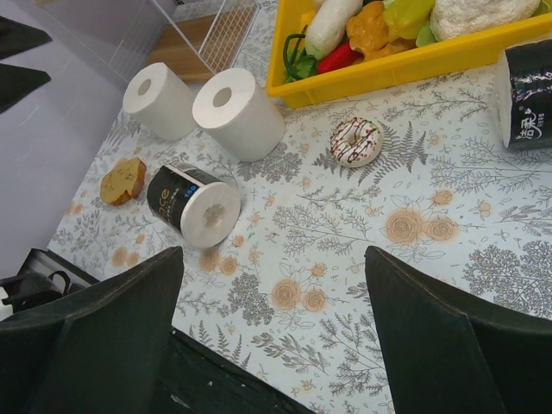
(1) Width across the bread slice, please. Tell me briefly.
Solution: roughly 110 millimeters
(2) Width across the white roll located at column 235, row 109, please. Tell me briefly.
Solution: roughly 101 millimeters
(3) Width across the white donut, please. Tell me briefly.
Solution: roughly 68 millimeters
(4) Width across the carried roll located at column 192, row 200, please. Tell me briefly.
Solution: roughly 87 millimeters
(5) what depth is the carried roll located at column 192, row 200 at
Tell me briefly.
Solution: Its depth is about 450 millimeters.
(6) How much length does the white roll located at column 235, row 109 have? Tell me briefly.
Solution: 143 millimeters.
